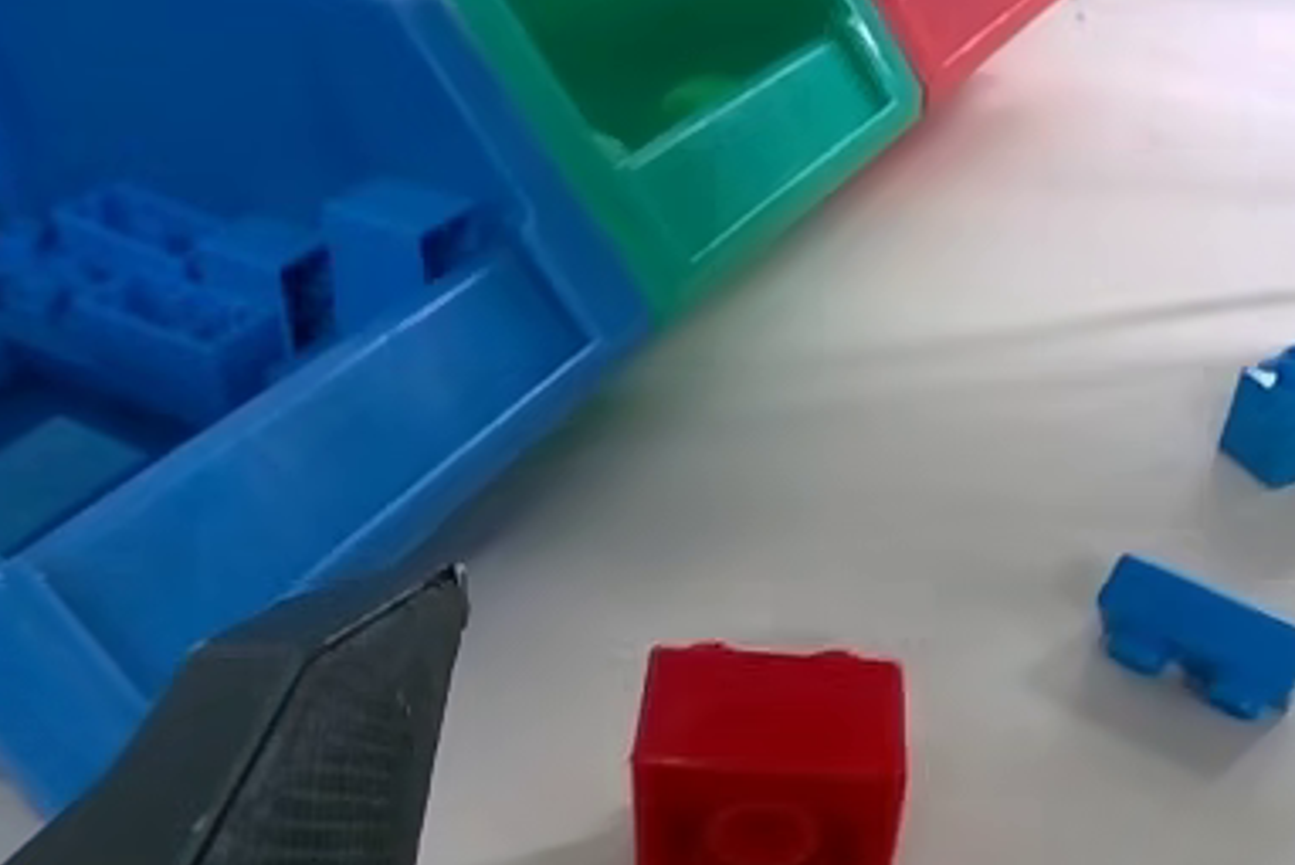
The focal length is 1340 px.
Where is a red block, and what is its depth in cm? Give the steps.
Pixel: (767, 788)
Edge pixels: (633, 776), (907, 798)
Span in the image = √((907 − 633)² + (798 − 776)²) = 275 px
True span ≈ 3.1 cm
Depth = focal length × true span ÷ span in the image = 1340 × 3.1 ÷ 275 = 15.1 cm
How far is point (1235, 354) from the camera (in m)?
0.282
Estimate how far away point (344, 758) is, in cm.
7.7
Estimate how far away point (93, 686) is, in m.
0.147
